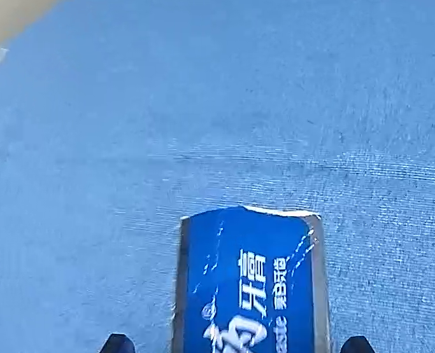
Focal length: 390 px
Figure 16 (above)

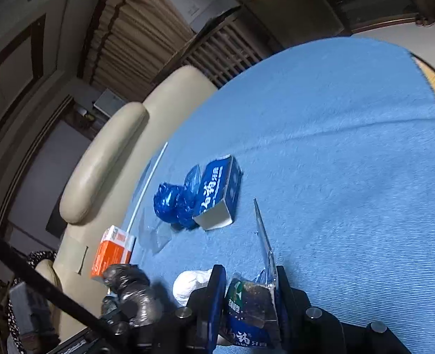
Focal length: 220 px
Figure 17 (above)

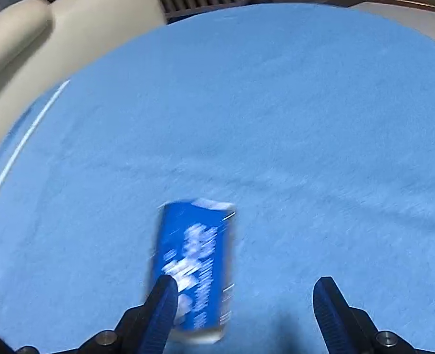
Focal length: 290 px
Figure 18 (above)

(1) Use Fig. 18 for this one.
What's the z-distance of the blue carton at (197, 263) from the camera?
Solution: Somewhere near 0.18 m.
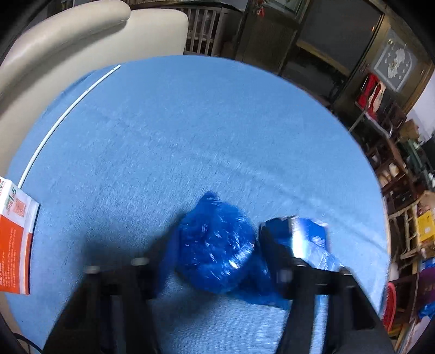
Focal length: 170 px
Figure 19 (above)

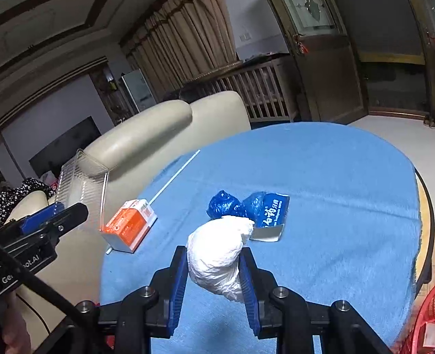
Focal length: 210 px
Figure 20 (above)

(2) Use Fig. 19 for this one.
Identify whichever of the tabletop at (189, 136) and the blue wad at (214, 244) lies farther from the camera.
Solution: The tabletop is the more distant one.
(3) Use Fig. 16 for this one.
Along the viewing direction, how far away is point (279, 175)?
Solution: It's about 0.20 m away.
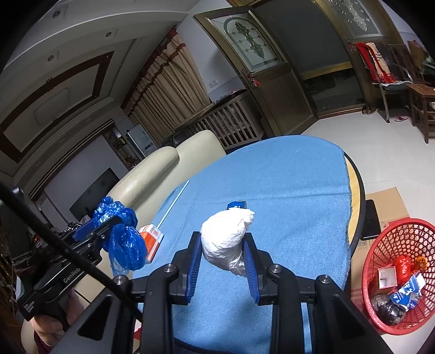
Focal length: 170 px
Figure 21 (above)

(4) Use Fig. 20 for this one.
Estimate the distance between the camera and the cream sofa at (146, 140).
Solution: Somewhere near 0.76 m.
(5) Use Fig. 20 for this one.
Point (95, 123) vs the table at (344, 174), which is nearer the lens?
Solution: The table at (344, 174) sits closer.
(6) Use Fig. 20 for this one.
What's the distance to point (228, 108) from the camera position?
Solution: About 1.02 m.
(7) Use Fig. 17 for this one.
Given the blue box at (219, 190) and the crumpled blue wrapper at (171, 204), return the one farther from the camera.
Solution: The crumpled blue wrapper sits farther back.
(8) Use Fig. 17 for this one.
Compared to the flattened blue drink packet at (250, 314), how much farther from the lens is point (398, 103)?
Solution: 0.08 m.
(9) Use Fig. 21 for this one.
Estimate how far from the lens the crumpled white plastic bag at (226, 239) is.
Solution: 0.10 m, roughly.
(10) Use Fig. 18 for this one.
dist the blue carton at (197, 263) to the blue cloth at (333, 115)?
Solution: I get 0.20 m.
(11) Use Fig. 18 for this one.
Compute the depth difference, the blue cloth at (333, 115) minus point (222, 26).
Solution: I'd say -0.22 m.
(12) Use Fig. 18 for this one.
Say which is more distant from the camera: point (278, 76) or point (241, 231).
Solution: That's point (278, 76).
